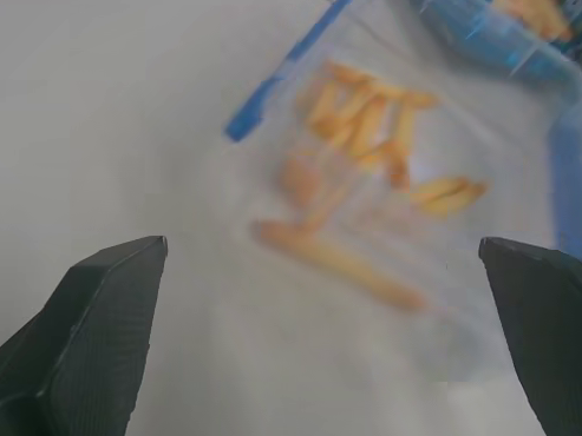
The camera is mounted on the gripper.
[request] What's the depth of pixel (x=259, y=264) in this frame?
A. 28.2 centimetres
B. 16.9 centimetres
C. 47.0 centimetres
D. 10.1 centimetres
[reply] B
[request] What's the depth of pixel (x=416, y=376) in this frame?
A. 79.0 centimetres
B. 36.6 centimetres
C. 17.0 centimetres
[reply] C
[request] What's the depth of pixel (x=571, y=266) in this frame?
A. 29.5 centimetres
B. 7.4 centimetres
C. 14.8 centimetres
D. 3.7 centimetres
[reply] B
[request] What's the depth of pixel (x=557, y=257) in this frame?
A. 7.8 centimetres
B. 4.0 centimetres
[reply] A
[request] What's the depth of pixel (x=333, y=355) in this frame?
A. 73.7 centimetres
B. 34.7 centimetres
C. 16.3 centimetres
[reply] C
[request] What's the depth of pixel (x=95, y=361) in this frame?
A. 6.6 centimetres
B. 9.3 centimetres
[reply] A
